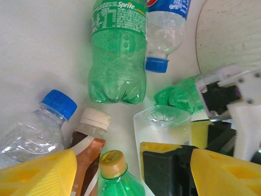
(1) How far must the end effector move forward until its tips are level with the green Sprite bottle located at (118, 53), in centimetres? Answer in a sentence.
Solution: The fingertips would draw level with the green Sprite bottle located at (118, 53) after a forward move of 8.6 centimetres.
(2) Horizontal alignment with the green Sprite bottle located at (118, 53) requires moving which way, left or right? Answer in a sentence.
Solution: For alignment with the green Sprite bottle located at (118, 53), the direction of travel is left.
